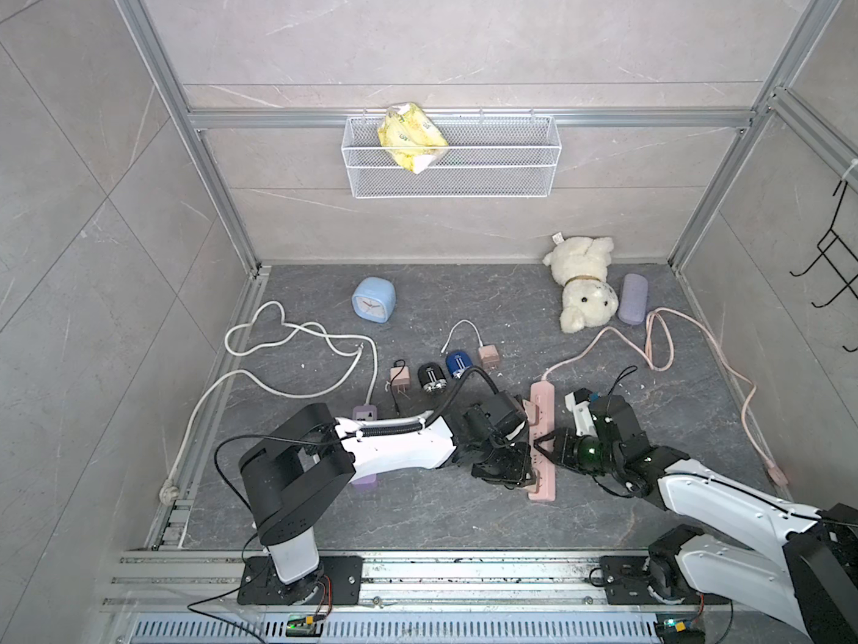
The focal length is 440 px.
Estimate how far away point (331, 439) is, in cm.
49.4
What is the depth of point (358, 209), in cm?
114.1
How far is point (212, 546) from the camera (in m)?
0.793
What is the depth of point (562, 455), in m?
0.763
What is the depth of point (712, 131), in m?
0.979
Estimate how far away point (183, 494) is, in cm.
86.8
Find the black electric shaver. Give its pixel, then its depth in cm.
(432, 379), 96.5 cm
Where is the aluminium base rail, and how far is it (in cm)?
(476, 596), 74.4 cm
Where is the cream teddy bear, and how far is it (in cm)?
(588, 297), 105.1 cm
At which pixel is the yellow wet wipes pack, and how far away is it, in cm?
(407, 130), 88.2 cm
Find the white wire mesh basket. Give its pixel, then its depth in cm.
(512, 154), 91.9 cm
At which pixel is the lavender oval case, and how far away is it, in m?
(633, 308), 1.096 m
